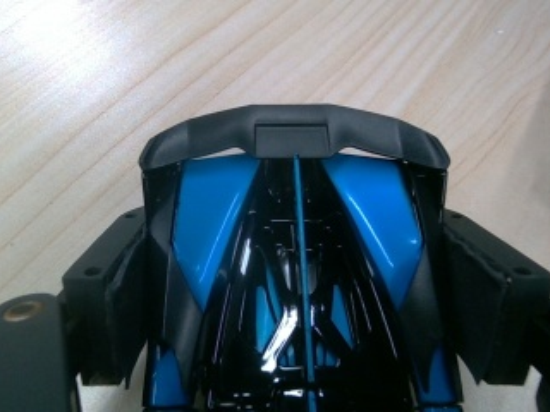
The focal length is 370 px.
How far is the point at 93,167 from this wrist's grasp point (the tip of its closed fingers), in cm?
6.4

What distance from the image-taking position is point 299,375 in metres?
0.069

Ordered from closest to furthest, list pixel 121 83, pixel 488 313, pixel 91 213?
pixel 488 313, pixel 91 213, pixel 121 83

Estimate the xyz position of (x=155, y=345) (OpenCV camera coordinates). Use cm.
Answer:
(-2.3, 2.7, 7.0)

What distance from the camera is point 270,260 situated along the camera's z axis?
74mm

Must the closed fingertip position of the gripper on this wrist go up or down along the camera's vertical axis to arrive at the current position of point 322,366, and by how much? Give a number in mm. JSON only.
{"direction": "down", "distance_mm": 22}

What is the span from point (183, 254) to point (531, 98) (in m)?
0.138

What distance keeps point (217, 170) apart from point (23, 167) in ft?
0.261

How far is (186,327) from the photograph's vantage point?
7.0 cm

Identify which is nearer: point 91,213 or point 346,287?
point 346,287

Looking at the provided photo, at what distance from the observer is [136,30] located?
143 mm

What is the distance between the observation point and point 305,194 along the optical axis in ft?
0.257

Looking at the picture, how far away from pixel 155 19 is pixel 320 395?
0.475ft

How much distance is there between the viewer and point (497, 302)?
0.064 m

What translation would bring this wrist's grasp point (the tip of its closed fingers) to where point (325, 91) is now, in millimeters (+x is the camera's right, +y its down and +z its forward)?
(15, -49, 21)

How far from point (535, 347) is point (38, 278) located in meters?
0.115

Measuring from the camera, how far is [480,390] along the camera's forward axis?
0.286ft

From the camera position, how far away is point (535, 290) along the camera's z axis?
61 mm

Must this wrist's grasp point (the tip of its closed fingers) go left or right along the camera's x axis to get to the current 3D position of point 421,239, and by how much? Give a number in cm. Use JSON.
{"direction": "right", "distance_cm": 2.6}

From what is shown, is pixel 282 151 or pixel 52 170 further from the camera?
pixel 52 170

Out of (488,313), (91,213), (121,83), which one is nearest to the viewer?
(488,313)

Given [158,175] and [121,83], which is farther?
[121,83]

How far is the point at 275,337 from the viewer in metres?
0.070

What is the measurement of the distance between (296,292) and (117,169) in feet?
0.249

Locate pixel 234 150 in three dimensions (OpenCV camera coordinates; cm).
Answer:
(-0.9, -1.2, 7.8)

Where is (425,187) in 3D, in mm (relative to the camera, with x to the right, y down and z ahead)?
(32, -4, 81)

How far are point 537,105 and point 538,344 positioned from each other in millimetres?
109
